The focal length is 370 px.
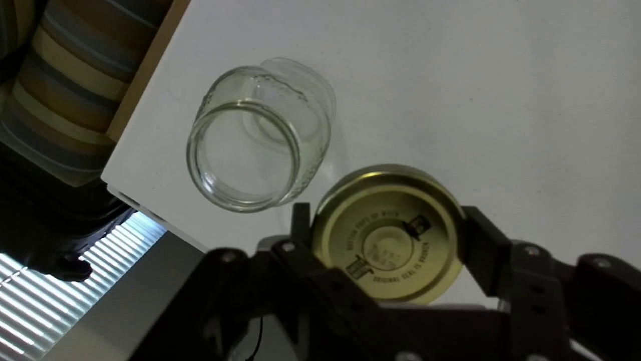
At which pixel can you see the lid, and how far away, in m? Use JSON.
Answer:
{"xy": [389, 248], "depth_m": 0.147}

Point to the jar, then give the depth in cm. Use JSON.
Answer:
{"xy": [313, 135], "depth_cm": 21.1}

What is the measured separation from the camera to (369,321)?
8.1 centimetres

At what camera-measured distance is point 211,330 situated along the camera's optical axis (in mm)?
86

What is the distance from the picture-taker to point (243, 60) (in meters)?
0.341

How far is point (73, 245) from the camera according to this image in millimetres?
695

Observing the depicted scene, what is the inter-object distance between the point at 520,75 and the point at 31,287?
0.868 metres

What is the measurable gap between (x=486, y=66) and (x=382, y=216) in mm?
246

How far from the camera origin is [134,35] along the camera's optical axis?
0.390 m

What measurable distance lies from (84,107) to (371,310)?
44.6 cm

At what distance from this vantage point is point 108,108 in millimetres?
422

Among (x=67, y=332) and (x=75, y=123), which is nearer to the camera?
(x=75, y=123)

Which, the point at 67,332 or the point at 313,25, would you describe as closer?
the point at 313,25

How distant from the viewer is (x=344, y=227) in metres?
0.148

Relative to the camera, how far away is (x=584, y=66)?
0.319m

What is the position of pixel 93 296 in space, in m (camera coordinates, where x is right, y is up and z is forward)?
(-0.471, -0.236, 0.762)

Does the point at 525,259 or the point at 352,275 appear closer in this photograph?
the point at 525,259

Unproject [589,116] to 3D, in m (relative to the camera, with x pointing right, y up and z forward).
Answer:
(0.243, 0.060, 0.333)
